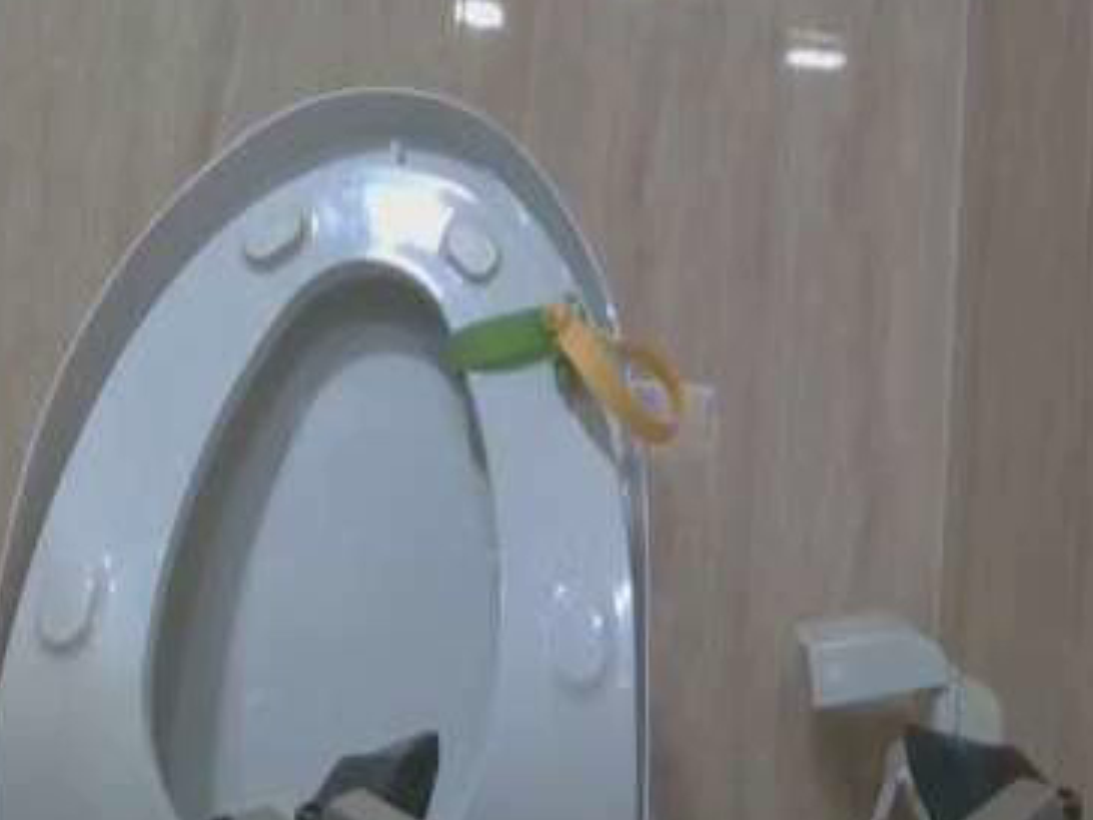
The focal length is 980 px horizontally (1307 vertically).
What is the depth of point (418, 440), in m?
0.635
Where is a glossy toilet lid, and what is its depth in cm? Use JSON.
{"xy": [301, 545], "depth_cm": 62.1}
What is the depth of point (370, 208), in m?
0.638
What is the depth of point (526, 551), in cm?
55.8
